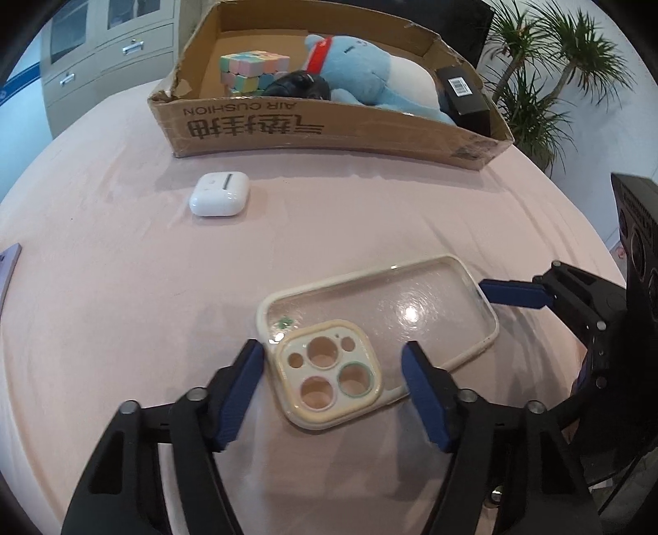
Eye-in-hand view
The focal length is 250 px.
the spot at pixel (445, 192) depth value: 24.6 cm
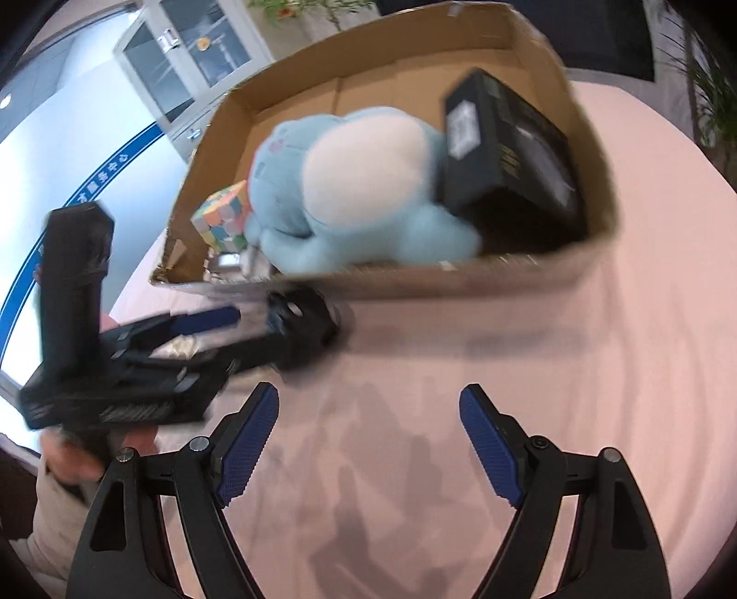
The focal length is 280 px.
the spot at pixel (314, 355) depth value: 20.2 cm
